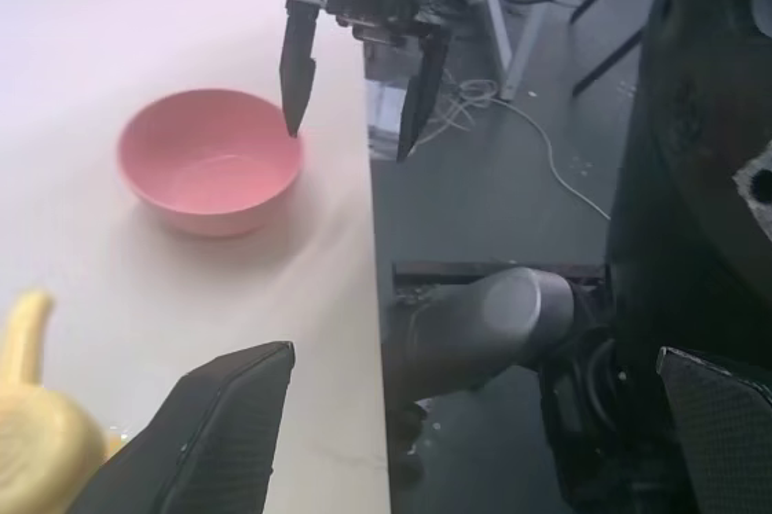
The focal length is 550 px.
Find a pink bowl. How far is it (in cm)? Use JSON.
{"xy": [212, 157], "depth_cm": 43.9}
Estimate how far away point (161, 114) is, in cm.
40.5
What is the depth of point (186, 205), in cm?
41.7
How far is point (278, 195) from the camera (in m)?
0.397
